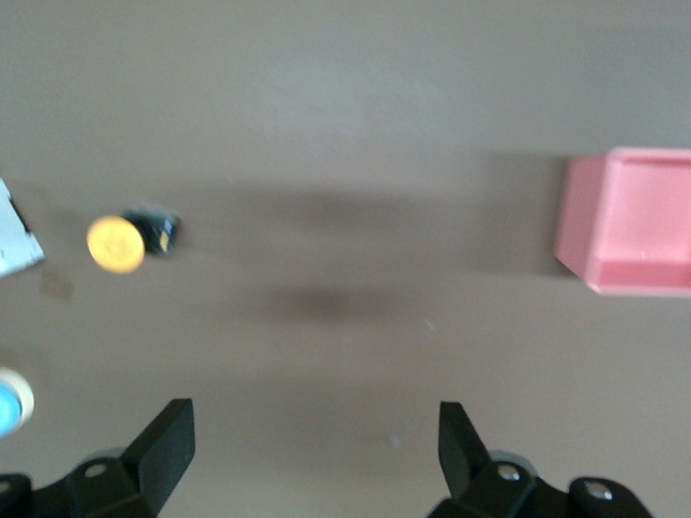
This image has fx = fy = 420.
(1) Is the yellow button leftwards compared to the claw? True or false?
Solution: True.
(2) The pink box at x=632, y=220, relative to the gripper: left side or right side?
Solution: right
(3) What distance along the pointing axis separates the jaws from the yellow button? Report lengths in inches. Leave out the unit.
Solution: 5.7
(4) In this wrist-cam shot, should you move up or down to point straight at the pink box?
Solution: up
